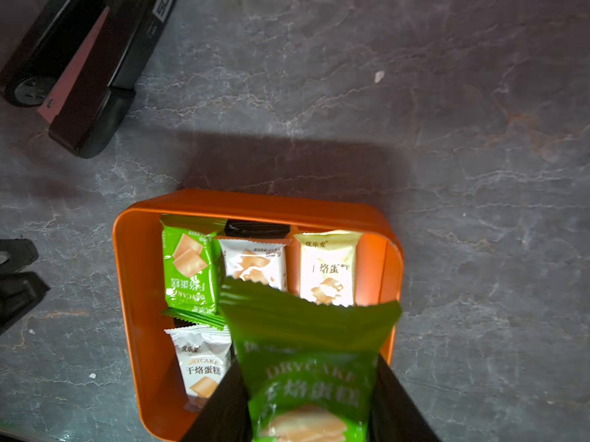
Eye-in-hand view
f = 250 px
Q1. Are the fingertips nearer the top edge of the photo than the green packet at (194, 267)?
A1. No.

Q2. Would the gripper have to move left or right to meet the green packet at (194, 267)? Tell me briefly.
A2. From what I can see, left.

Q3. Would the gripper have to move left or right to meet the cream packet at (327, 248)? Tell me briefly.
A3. From what I can see, right.

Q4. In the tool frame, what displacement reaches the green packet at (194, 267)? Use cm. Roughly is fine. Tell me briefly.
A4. The gripper should go 9cm left, 3cm down and 9cm forward.

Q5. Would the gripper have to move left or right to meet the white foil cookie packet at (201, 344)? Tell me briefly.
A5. From what I can see, left.

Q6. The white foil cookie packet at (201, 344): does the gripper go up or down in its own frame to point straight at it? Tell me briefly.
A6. It's down.

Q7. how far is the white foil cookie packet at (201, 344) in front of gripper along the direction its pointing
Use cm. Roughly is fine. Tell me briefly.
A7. Close to 9cm.

